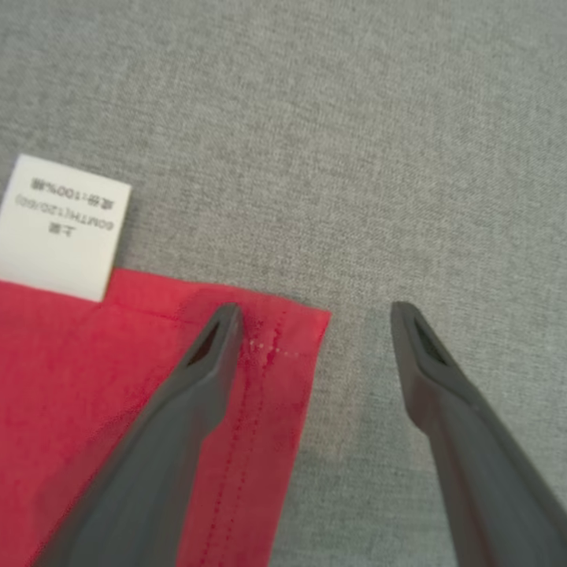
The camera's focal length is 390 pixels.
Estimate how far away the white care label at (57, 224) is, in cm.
9.6
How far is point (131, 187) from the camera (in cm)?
11.0
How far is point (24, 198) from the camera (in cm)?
9.0
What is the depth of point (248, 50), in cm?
12.2
